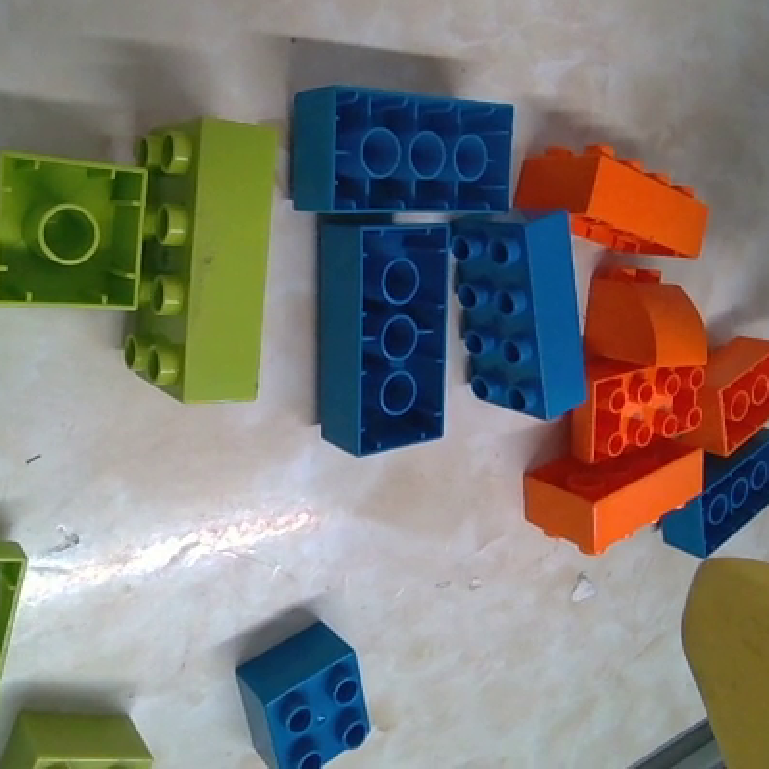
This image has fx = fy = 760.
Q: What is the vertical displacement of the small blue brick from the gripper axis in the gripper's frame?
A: down: 12.3 centimeters
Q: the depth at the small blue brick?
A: ~21.7 centimeters
